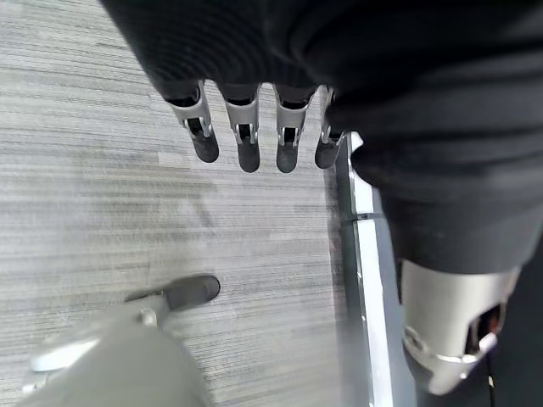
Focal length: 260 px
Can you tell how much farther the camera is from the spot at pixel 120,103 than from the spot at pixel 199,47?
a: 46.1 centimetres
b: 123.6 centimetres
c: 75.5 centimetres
a
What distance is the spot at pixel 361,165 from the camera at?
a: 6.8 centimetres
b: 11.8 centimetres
a
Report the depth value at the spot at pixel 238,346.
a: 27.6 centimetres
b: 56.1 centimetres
b
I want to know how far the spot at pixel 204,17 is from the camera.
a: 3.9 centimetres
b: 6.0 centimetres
b
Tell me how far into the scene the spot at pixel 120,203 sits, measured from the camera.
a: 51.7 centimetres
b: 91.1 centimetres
a
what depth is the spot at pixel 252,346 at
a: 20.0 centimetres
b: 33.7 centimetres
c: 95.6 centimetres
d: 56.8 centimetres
d
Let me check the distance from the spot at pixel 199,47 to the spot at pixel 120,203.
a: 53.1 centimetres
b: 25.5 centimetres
a
